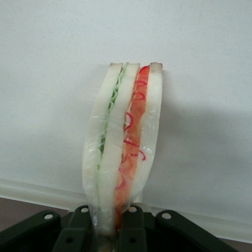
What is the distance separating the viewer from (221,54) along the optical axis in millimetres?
190

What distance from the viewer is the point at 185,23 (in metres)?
0.185

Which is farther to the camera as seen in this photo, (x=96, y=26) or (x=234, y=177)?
(x=234, y=177)

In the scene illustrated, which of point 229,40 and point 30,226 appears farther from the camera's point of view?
point 229,40

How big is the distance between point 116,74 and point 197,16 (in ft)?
0.300

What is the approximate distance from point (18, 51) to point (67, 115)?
7.9cm

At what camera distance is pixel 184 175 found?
227 millimetres

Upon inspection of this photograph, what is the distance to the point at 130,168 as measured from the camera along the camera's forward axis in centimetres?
12.9

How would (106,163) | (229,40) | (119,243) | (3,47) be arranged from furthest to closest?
(3,47) > (229,40) > (106,163) > (119,243)

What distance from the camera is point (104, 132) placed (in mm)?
138

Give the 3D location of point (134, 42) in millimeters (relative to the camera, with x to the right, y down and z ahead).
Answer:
(8, -79, 194)

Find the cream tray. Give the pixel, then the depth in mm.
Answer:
[233,105], 201 mm

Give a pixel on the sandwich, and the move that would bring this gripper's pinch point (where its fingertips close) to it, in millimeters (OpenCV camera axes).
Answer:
(123, 142), offset (7, -44, -29)

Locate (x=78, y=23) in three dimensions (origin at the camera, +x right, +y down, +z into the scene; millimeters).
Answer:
(-45, -97, 194)

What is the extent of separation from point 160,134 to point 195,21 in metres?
0.112

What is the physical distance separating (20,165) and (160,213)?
19.6cm

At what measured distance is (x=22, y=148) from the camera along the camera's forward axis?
237 mm

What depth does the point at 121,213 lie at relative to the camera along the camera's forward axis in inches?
4.76

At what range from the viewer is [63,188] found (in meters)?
0.247
